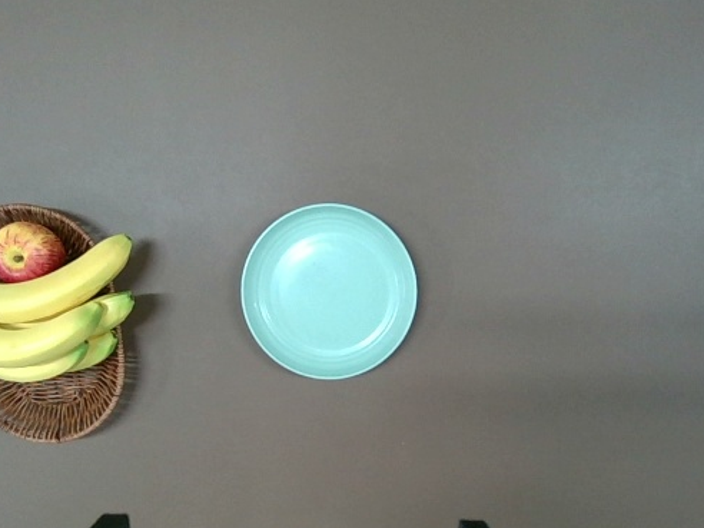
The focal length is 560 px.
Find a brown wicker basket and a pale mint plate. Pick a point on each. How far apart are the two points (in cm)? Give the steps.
Brown wicker basket: pixel (65, 407), depth ≈ 68.2 cm
Pale mint plate: pixel (329, 281), depth ≈ 64.4 cm
Gap across the image ≈ 36.0 cm
Depth gap = 68.2 - 64.4 = 3.8 cm
Straight-line distance = √(gap across the image² + depth gap²) = √(36.0² + 3.8²) = 36.2 cm
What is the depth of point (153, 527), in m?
0.71
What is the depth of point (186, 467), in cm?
69.8
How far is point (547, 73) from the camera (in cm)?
59.9
